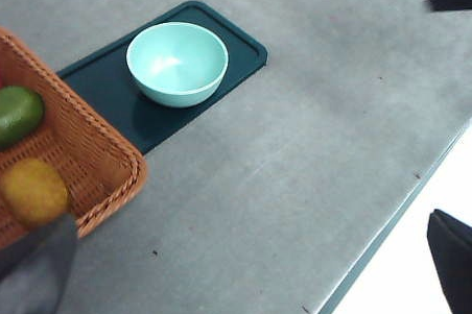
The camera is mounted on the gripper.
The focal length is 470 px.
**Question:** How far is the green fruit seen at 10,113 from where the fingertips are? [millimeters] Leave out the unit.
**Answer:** 445

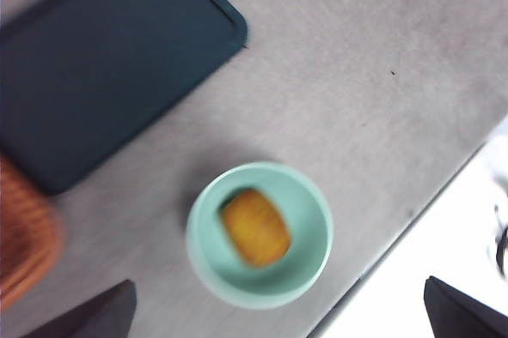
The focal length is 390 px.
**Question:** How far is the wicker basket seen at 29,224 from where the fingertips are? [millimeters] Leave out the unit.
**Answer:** 267

